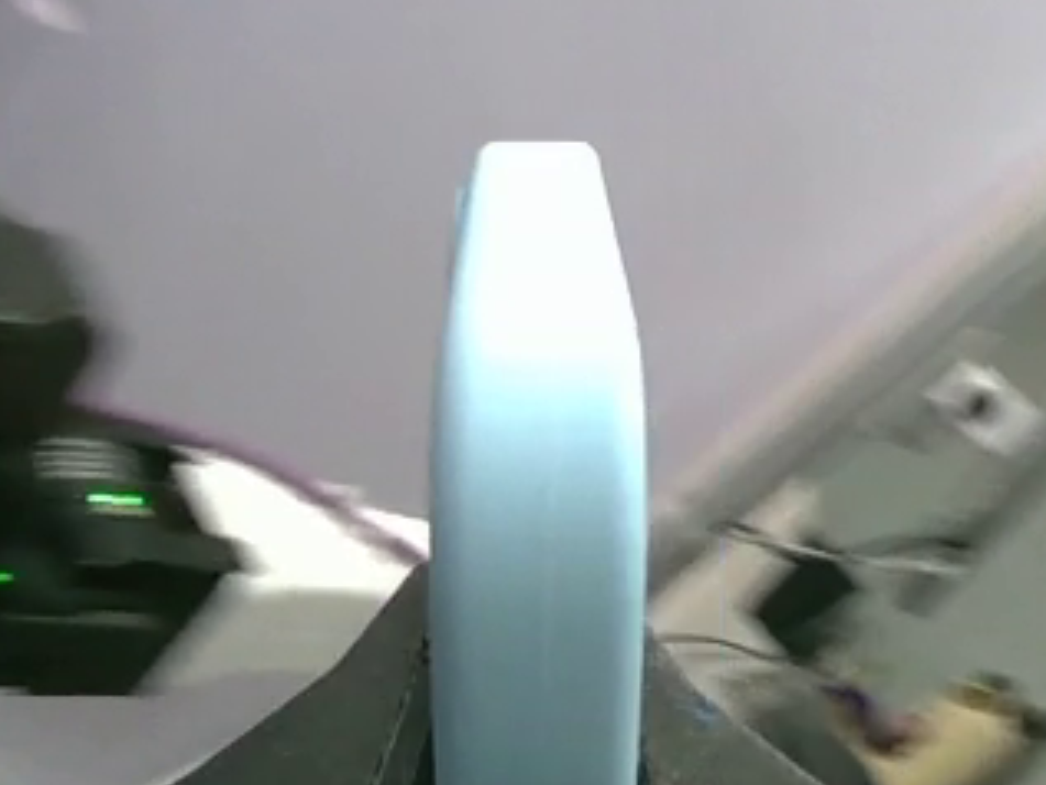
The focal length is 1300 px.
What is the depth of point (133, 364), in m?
0.717
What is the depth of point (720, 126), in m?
0.737
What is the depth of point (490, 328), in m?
0.080
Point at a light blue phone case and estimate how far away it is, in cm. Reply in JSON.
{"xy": [542, 446], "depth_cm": 7.7}
